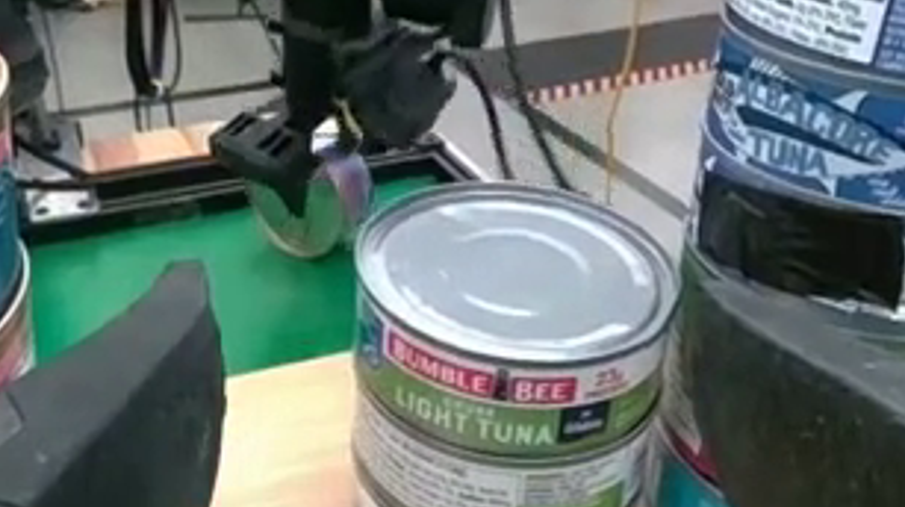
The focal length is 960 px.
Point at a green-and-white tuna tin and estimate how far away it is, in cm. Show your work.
Location: (490, 502)
Edge pixels: (360, 468), (639, 491)
Size in the image = sqrt((639 - 360)**2 + (491 - 468)**2) = 280 px
Actual size ~ 7.4 cm
Distance = focal length * actual size / size in the image = 960 * 7.4 / 280 = 25.4 cm
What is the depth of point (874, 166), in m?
0.21
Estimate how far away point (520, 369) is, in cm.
22.0
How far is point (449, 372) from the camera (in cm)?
22.6
